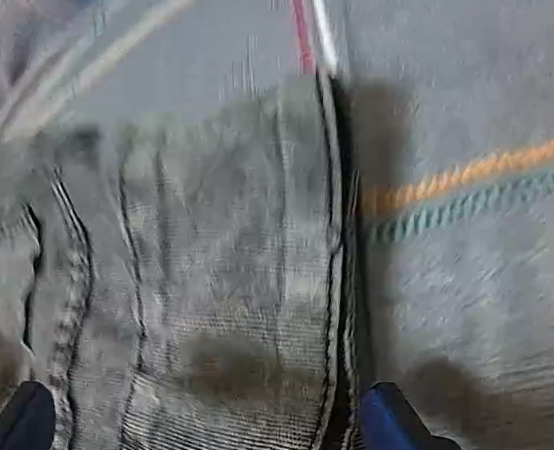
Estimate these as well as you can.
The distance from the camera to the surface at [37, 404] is 9.2 cm.
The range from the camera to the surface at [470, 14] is 14.7 cm.
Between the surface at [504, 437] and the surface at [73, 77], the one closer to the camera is the surface at [504, 437].
